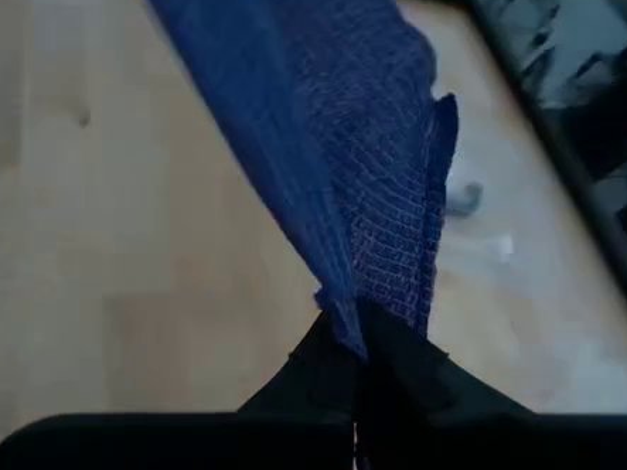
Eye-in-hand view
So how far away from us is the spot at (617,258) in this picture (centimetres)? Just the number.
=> 47.6
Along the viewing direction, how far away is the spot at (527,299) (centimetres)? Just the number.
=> 40.6
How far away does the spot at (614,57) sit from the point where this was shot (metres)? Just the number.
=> 2.691
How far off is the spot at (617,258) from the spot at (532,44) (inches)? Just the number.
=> 104.0
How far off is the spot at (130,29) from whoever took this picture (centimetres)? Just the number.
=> 38.5
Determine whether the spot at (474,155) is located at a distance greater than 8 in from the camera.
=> Yes.
